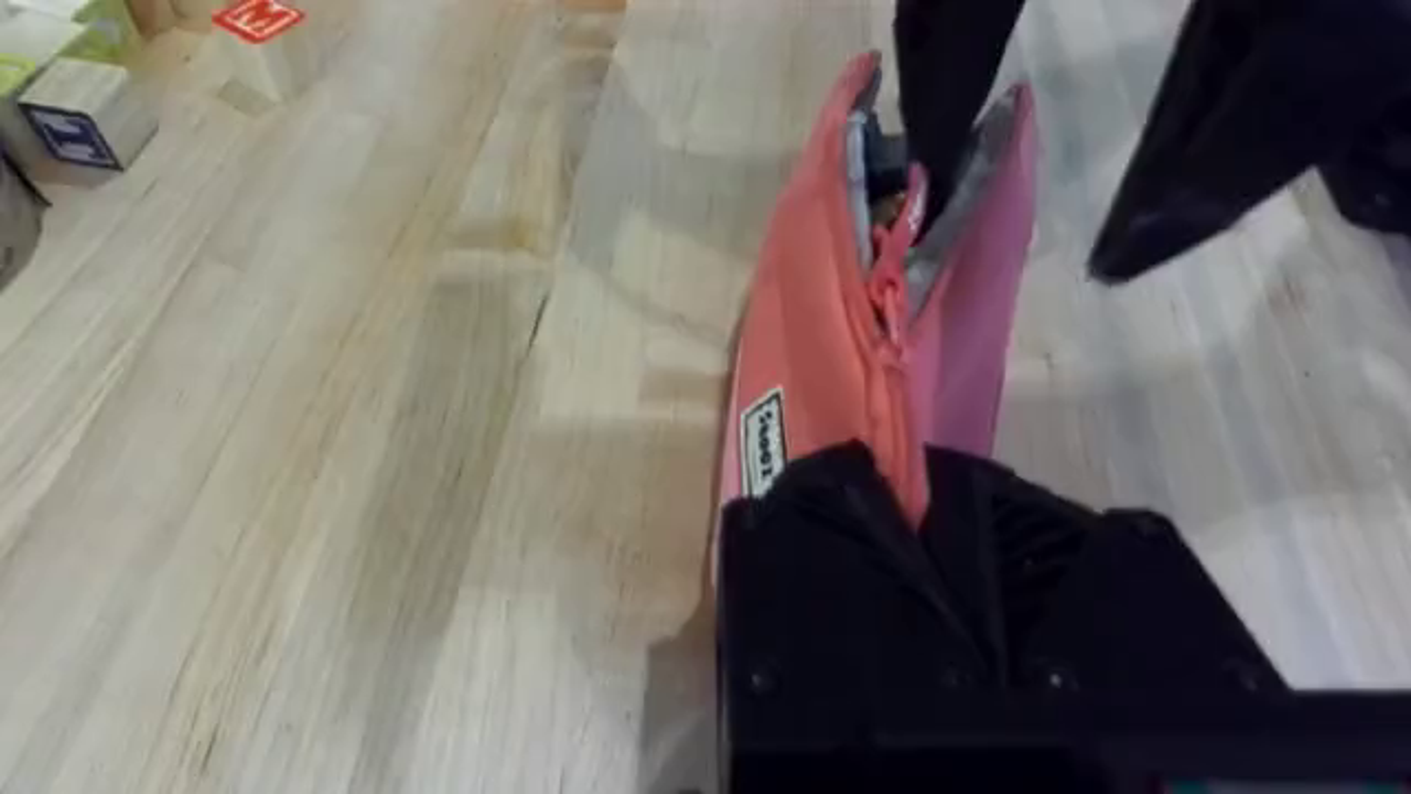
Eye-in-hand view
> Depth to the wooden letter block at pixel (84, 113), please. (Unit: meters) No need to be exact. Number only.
0.31
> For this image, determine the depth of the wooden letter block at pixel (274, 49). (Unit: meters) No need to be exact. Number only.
0.35
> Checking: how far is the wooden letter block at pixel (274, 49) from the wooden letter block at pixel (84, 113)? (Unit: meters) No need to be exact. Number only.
0.08
